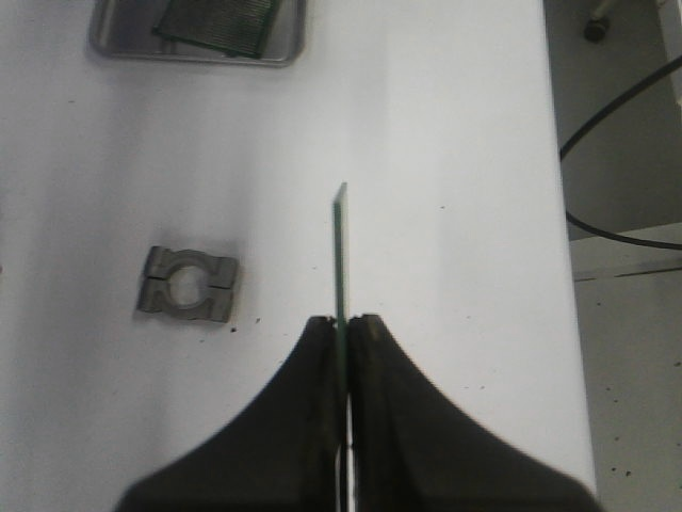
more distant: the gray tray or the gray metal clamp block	The gray tray
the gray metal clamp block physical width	5.3 centimetres
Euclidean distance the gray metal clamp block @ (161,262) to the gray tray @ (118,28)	17.7 centimetres
